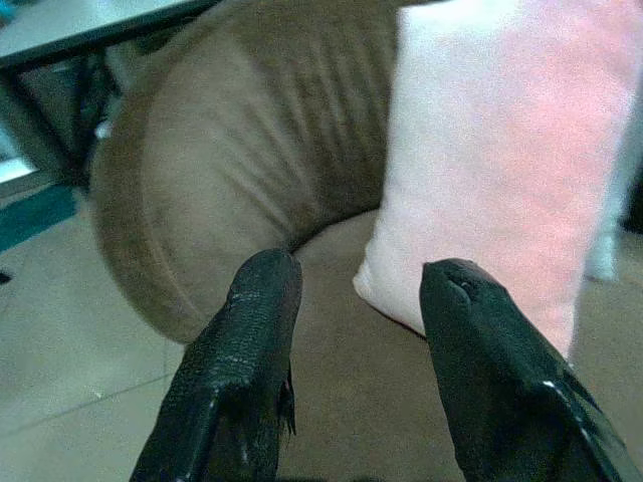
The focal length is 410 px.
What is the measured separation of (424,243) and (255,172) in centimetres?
26.6

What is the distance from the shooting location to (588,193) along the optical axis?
35.0 centimetres

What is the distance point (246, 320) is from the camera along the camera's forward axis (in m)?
0.068

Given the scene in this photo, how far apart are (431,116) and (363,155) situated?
0.770ft

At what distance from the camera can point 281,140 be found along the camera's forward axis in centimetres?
58.9

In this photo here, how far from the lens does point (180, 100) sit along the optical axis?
0.517 meters

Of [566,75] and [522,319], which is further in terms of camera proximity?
[566,75]

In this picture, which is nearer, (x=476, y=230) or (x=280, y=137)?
(x=476, y=230)

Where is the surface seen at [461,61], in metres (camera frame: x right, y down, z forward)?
(0.127, -0.168, 0.387)

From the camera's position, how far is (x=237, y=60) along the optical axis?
0.554 m

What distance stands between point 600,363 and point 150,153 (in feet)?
1.833

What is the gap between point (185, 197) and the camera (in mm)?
502

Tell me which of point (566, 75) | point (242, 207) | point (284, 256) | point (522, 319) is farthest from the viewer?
point (242, 207)

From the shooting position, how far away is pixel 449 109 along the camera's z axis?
1.288 ft

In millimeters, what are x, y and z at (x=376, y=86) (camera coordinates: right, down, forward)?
(74, -227, 611)

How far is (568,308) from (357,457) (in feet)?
0.842

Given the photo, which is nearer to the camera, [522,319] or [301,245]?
[522,319]

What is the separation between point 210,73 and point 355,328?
0.383 m

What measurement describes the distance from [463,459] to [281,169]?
548 millimetres

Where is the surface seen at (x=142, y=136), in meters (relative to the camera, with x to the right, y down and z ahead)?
(-0.221, -0.125, 0.493)

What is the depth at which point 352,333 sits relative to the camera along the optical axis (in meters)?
0.526

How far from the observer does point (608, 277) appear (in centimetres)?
50.1

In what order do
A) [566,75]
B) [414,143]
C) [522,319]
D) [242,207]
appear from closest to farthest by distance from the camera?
[522,319] < [566,75] < [414,143] < [242,207]
